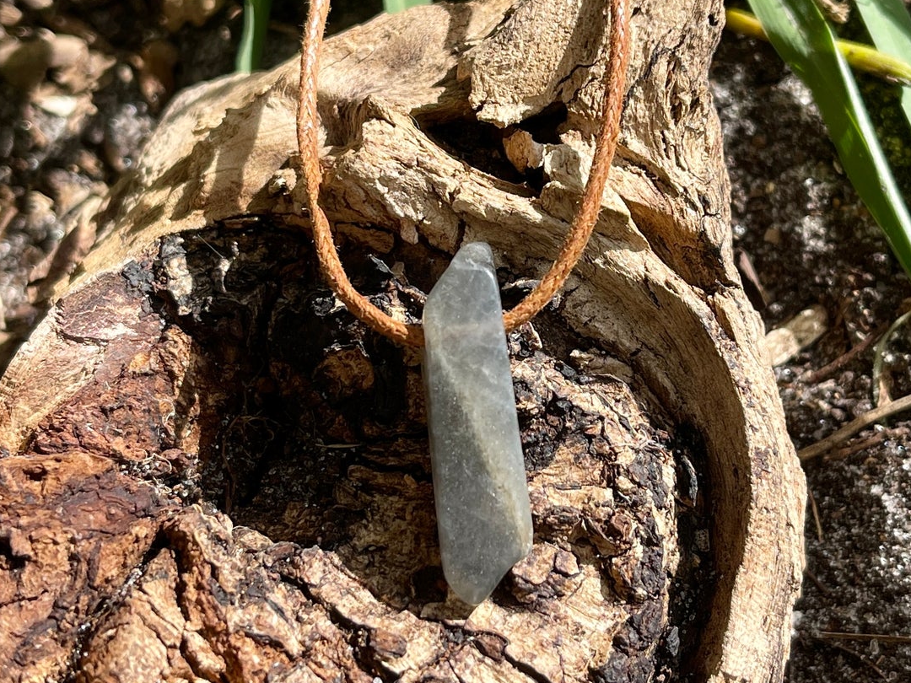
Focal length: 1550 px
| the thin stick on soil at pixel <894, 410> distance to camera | 20.4 centimeters |
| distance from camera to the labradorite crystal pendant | 16.3 centimeters |
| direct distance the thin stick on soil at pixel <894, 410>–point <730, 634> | 5.3 centimeters |
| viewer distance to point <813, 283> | 21.2 centimeters |
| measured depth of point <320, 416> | 17.5 centimeters |
